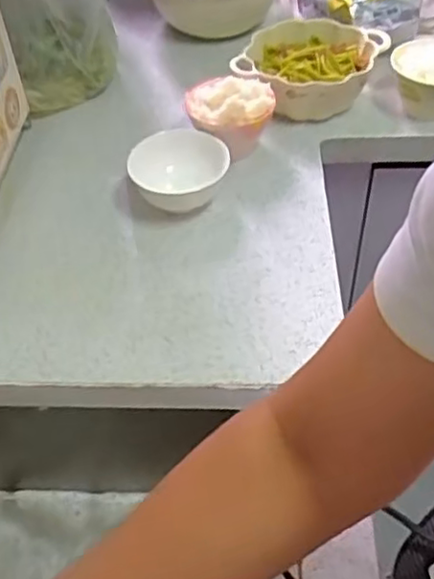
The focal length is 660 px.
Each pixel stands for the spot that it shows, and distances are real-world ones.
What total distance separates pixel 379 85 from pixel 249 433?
31.48 inches

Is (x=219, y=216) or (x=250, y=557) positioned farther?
(x=219, y=216)

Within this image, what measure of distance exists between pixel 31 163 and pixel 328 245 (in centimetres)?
43.3

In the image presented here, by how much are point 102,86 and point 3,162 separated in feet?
0.860

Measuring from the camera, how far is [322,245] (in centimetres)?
80.1

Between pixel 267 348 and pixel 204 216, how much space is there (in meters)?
0.215

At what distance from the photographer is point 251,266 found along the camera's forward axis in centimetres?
78.1

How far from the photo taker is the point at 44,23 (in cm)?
92.1

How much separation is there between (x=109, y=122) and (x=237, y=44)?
312 millimetres

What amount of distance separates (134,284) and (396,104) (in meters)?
0.553

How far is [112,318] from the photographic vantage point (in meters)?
0.744

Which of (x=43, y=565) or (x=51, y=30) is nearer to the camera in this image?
(x=43, y=565)

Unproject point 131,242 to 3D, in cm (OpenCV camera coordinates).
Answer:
(-10.7, -6.0, 82.5)

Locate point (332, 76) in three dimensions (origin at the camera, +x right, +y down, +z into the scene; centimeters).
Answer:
(16.3, -30.0, 91.2)

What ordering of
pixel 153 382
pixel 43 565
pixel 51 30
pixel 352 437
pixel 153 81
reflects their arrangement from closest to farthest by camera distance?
pixel 352 437 → pixel 153 382 → pixel 43 565 → pixel 51 30 → pixel 153 81

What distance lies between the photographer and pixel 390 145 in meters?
0.964

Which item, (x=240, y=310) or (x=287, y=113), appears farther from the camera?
(x=287, y=113)

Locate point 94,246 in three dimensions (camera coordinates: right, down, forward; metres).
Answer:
(-0.153, -0.054, 0.818)

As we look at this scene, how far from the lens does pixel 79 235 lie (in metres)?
0.836

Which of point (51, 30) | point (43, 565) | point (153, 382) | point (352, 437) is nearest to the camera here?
point (352, 437)

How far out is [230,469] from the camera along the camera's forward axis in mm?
365

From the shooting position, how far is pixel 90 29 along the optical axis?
0.957 m

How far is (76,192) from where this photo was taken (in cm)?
88.8
